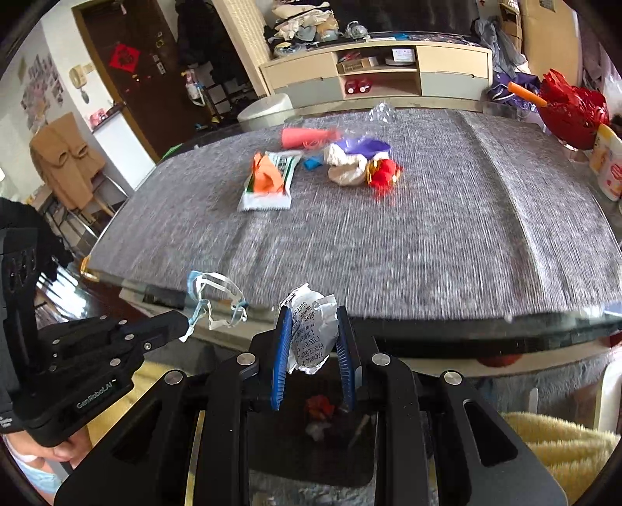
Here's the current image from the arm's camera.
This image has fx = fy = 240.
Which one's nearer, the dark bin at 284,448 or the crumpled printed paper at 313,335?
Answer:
crumpled printed paper
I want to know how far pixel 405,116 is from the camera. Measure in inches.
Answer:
13.8
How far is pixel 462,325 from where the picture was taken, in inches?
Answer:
5.9
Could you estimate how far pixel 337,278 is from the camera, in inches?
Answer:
8.0
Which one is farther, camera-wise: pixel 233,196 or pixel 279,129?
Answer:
pixel 279,129
